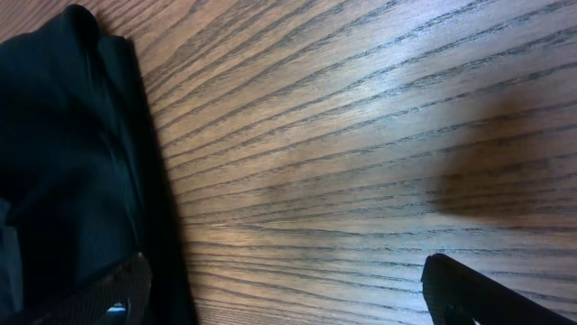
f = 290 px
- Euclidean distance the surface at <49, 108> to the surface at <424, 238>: 25.0 cm
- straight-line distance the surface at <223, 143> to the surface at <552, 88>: 13.5 cm
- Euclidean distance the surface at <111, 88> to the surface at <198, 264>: 12.1 cm
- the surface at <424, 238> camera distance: 11.9 cm
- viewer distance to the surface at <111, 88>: 17.3 cm
